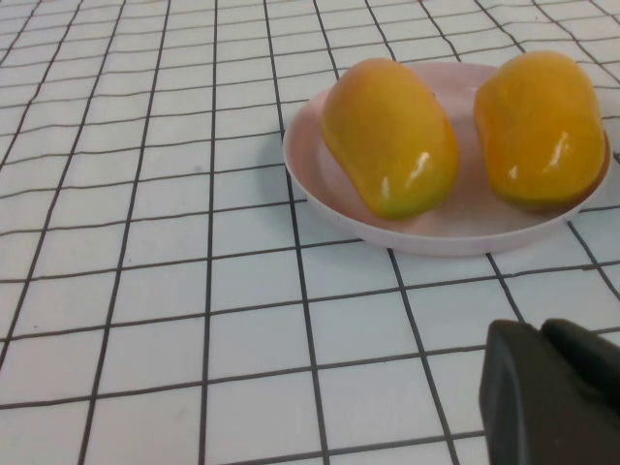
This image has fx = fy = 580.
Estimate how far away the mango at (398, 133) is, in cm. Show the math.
Real size ≈ 6.1 cm
Opposite edges: (343, 170), (440, 106)
Apparent size = √((440 − 343)² + (170 − 106)²) = 116 px
Distance = focal length × real size ÷ apparent size = 580 × 6.1 ÷ 116 = 30.5 cm
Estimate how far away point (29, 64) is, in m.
0.52
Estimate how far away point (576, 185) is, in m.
0.29
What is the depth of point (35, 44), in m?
0.55
